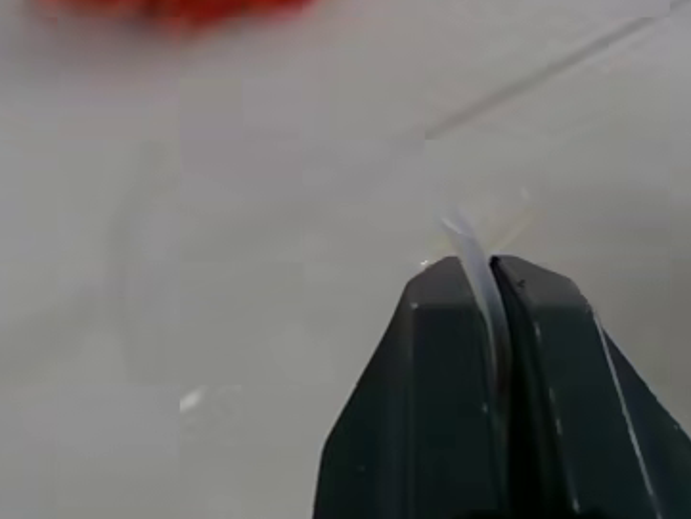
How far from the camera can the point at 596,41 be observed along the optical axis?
309mm

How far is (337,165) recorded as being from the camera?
0.870ft

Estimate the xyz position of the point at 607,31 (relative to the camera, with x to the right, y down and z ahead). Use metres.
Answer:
(0.114, -0.099, 0.314)

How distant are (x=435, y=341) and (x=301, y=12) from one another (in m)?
0.328

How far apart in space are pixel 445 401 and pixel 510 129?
0.218 m

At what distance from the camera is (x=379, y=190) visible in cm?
25.1

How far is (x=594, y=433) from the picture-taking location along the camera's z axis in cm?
6.2

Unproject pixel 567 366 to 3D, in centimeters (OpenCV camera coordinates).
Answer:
(2.0, 1.0, 6.8)

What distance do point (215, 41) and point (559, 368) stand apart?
32.1 centimetres

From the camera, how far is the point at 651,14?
32.3 cm

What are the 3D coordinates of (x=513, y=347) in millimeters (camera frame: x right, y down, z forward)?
(17, 9, 74)

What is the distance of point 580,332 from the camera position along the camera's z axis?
0.235ft

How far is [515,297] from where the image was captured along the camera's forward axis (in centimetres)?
7.7

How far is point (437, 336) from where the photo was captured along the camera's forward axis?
2.81 inches

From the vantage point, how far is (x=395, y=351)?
2.84 inches
